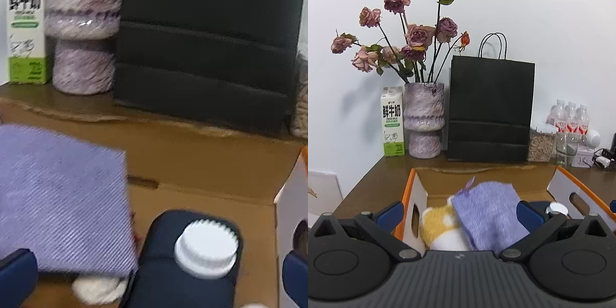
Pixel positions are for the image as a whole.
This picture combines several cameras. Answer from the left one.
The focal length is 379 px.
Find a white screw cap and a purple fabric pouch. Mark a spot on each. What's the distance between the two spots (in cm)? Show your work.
White screw cap: pixel (207, 248), depth: about 23.7 cm
Purple fabric pouch: pixel (39, 197), depth: about 22.6 cm
Difference in the image plane: about 11.0 cm
Depth difference = 23.7 - 22.6 = 1.1 cm
Distance = sqrt(difference in the image plane^2 + depth difference^2) = sqrt(11.0^2 + 1.1^2) = 11.1 cm
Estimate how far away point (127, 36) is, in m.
0.522
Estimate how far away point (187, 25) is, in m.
0.491
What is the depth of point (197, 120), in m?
0.543
